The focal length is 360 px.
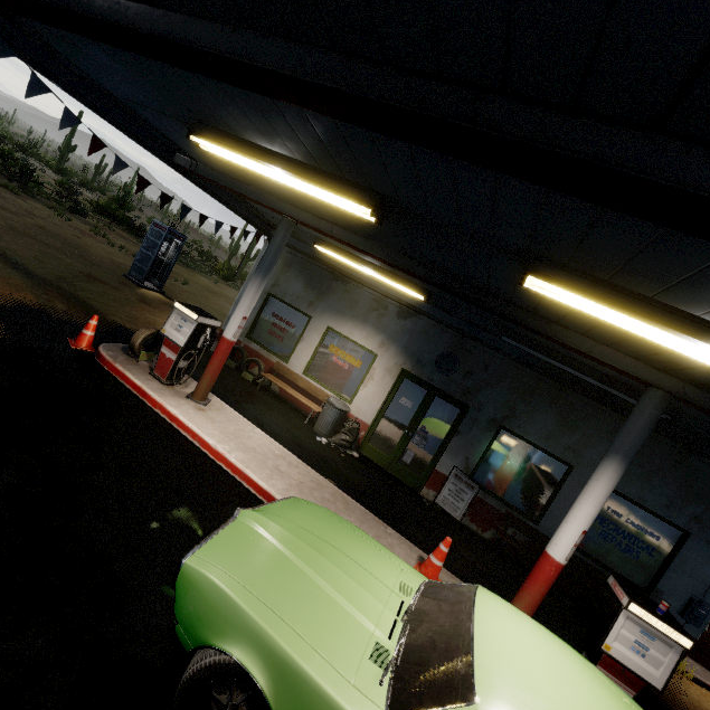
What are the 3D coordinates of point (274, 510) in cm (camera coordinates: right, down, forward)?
(-85, 164, 377)

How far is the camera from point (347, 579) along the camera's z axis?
3130 mm

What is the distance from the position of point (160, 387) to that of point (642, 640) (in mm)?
7865

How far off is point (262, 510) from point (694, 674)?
9589mm

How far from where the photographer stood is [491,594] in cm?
333

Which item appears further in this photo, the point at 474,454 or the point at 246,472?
the point at 474,454

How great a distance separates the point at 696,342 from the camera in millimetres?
2884

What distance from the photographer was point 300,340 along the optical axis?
10490mm

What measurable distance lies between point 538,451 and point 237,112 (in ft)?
28.0

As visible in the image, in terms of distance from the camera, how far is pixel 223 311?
19.9 metres

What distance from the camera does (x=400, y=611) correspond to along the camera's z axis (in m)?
3.14

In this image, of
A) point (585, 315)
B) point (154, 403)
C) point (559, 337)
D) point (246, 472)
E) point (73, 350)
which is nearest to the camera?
point (585, 315)

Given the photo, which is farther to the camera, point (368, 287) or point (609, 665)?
point (368, 287)

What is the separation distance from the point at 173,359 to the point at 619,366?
7.18 meters

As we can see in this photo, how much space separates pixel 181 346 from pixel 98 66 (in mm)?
4096

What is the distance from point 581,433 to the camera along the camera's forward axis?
7.97 m

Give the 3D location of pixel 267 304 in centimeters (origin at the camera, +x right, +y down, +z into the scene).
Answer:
(-269, -155, 1103)

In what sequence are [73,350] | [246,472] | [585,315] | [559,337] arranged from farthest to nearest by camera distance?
1. [73,350]
2. [246,472]
3. [559,337]
4. [585,315]

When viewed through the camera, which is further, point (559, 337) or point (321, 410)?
point (321, 410)

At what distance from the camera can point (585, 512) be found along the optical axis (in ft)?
14.9

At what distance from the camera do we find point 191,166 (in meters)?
7.26

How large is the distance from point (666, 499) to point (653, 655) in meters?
4.52

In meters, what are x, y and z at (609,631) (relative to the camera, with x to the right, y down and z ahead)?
(2.98, 3.23, 4.19)
